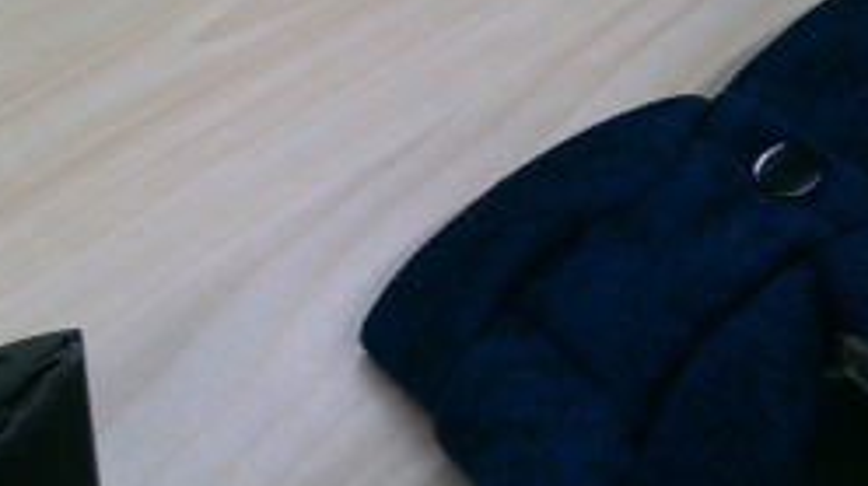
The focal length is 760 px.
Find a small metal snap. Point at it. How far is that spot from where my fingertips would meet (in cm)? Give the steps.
Where the fingertips would meet: pixel (446, 372), depth ≈ 11.4 cm
Small metal snap: pixel (789, 169), depth ≈ 13.5 cm
Forward = object depth - fingertip depth = 13.5 - 11.4 = 2.1 cm
Right of the fingertips ≈ 6.3 cm
Down from the fingertips ≈ -3.5 cm
Distance = √(forward² + right² + down²) = √(2.1² + 6.3² + (-3.5)²) = 7.5 cm
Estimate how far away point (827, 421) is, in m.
0.085
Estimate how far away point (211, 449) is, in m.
0.139
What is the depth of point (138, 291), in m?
0.152
